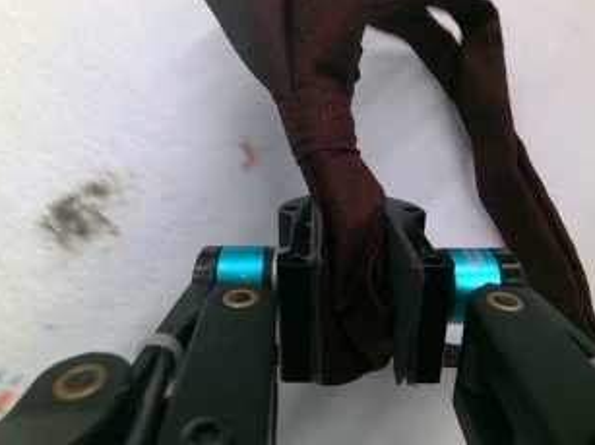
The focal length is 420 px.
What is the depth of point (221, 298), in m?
0.071
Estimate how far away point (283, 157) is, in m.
0.144
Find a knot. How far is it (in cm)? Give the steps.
Pixel: (314, 111)
Opposite edges: (284, 127), (352, 118)
Apparent span = √((352 − 284)² + (127 − 118)²) = 69 px
Real span ≈ 1.5 cm
Distance = focal length × real span / apparent span = 420 × 1.5 / 69 = 9.1 cm
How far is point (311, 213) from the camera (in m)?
0.095
